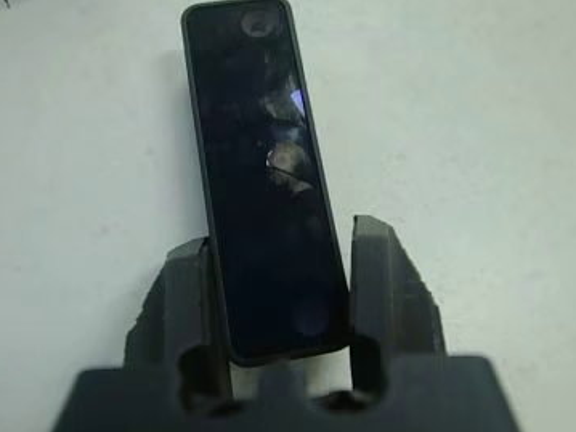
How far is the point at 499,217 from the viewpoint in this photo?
13.8 centimetres

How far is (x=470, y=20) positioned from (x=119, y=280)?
5.37 inches

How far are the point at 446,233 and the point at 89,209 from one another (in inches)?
3.74

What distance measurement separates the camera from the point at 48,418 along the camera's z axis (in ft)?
0.334

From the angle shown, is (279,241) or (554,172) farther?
(554,172)

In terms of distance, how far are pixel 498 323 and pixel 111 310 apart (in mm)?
100

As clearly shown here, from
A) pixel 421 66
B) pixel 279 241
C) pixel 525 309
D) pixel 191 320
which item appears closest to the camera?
pixel 191 320

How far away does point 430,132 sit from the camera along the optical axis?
144mm

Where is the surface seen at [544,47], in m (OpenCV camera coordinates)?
(0.086, -0.056, 0.163)

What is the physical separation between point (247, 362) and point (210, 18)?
8.1 cm

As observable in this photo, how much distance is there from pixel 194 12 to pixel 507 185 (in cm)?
9.9

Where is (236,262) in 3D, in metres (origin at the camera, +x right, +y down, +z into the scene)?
(-0.011, 0.010, 0.104)

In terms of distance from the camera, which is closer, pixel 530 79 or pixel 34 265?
pixel 34 265

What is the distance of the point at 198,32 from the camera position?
118 mm

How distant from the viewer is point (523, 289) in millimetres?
131

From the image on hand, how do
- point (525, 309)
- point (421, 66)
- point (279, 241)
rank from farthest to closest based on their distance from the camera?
point (421, 66)
point (525, 309)
point (279, 241)

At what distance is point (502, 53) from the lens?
0.159 m

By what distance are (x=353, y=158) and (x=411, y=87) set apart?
32 mm

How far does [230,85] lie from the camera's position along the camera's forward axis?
11.5 cm

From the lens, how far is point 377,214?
132mm

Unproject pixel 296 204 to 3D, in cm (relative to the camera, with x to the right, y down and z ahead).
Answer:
(0.2, -0.2, 10.8)

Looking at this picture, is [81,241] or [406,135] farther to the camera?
[406,135]

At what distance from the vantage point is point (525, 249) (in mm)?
136
